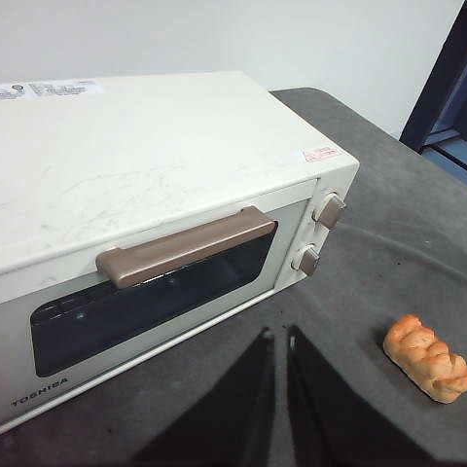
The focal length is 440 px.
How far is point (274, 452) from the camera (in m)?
0.413
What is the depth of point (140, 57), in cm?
76.8
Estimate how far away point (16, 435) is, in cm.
36.4
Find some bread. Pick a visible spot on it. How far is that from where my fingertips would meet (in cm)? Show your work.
Where the fingertips would meet: pixel (285, 340), depth ≈ 12.3 cm
Bread: pixel (428, 358), depth ≈ 49.9 cm
Forward = object depth - fingertip depth = 49.9 - 12.3 = 37.6 cm
Right of the fingertips ≈ 16.4 cm
Down from the fingertips ≈ 11.1 cm
Straight-line distance = √(forward² + right² + down²) = √(37.6² + 16.4² + 11.1²) = 42.5 cm
